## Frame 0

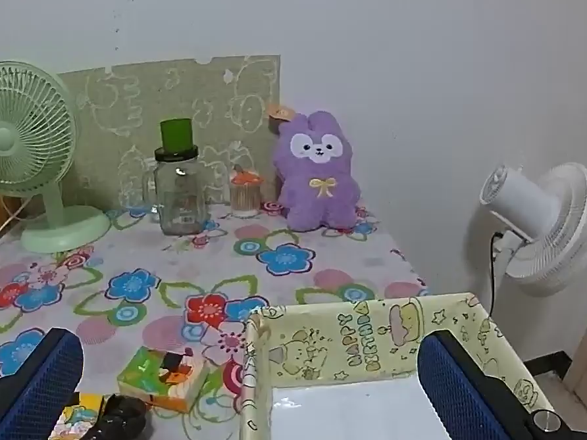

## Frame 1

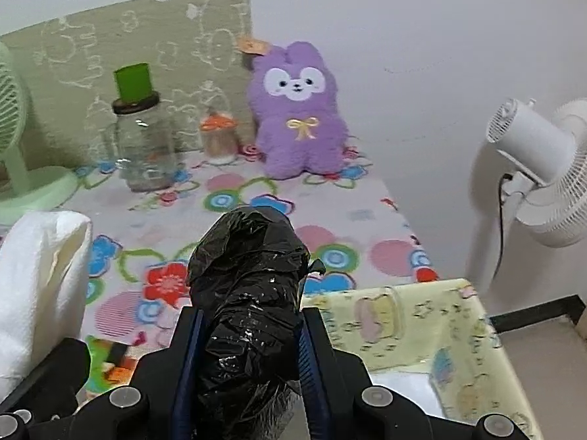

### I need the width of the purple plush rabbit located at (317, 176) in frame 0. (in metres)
Roughly 0.125 m

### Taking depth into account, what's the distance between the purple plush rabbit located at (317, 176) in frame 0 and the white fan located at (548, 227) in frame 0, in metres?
Roughly 0.482 m

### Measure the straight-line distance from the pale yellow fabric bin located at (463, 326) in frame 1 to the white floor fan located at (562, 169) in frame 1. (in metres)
Roughly 0.527 m

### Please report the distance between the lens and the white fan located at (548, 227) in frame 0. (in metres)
Roughly 0.637 m

